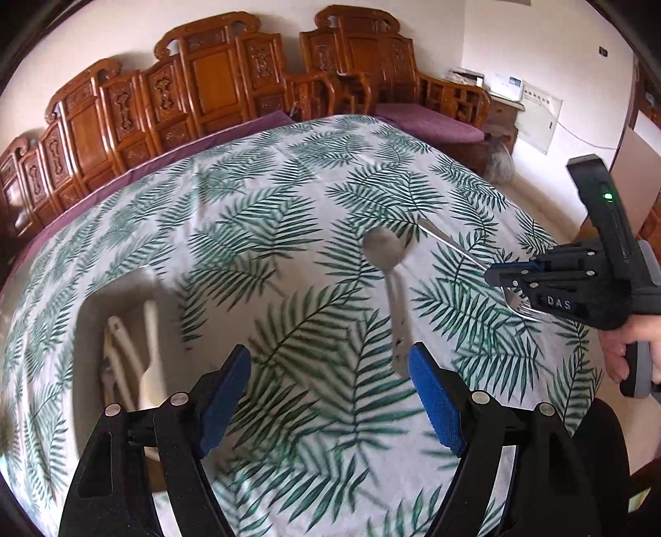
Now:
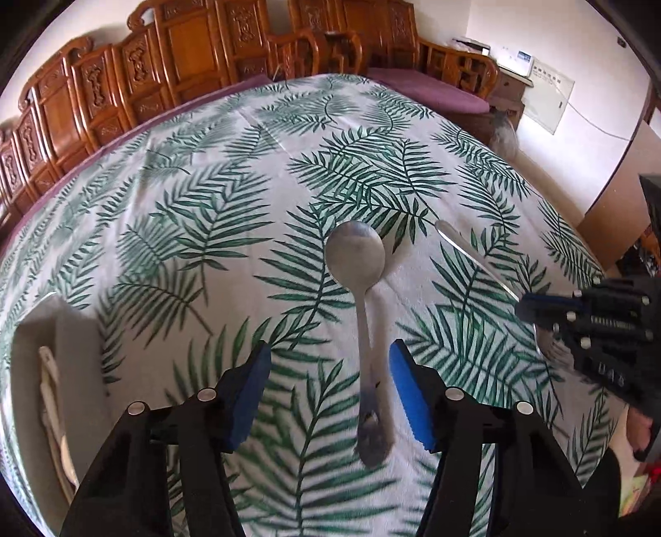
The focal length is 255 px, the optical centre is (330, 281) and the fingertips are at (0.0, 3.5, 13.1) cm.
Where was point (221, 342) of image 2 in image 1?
[293, 302]
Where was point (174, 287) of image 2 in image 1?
[251, 270]
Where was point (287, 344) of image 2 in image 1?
[341, 301]
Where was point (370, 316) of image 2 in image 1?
[394, 284]
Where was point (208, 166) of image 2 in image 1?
[260, 189]
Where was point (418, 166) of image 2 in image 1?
[420, 191]
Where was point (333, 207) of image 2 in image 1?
[362, 220]
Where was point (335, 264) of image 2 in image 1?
[369, 254]
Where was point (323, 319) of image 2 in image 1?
[363, 286]
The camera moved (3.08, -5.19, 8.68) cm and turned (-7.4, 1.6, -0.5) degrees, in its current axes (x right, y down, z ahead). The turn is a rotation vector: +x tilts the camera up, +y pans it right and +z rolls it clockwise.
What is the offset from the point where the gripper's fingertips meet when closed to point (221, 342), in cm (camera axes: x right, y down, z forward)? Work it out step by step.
Same point in image 1: (293, 302)
Lens distortion: too large to triangulate
Depth by eye ≈ 15.4 cm
Right of the camera ≈ -7.2 cm
Down from the camera ≈ 4.1 cm
From the fingertips = (right, down, depth) − fingertips = (-7.2, 4.1, 15.4) − (0.0, 3.5, 13.1) = (-7.2, 0.6, 2.3) cm
Between the fingers? no
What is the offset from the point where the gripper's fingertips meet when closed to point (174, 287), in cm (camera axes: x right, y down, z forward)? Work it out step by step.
Same point in image 1: (251, 270)
Lens distortion: too large to triangulate
Depth by eye ≈ 17.5 cm
Right of the camera ≈ -12.3 cm
Down from the camera ≈ 0.5 cm
From the fingertips = (right, down, depth) − fingertips = (-12.3, 0.5, 17.5) − (0.0, 3.5, 13.1) = (-12.3, -3.0, 4.4) cm
Between the fingers? no
